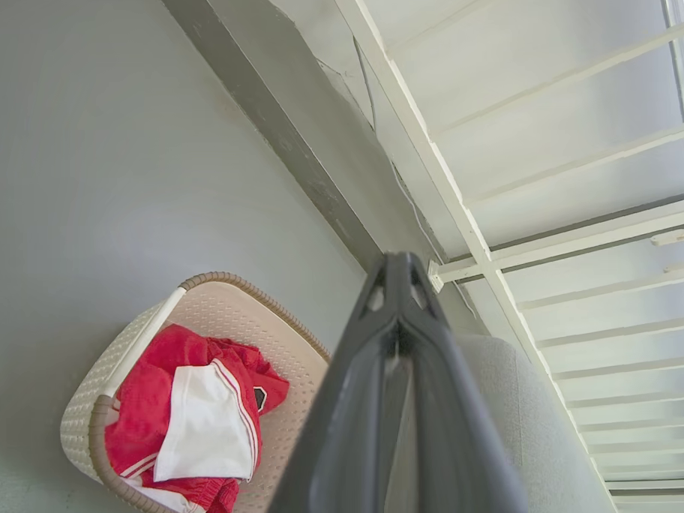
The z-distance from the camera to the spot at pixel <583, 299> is 37.7in.
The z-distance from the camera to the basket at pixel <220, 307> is 19.1in.
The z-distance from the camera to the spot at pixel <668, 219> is 29.1in.
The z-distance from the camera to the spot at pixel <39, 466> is 14.8in.
